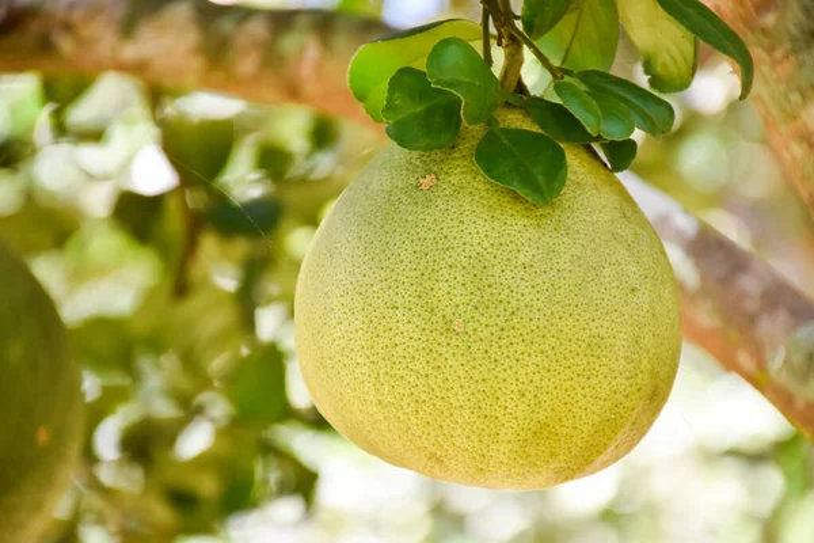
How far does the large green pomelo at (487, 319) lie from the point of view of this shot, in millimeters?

627 millimetres

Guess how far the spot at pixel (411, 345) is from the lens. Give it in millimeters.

632 millimetres

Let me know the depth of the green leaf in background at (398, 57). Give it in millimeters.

713 millimetres

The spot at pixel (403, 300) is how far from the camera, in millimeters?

636 millimetres

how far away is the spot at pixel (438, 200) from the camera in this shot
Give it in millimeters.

657 millimetres

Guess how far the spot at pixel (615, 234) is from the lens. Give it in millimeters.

659 millimetres

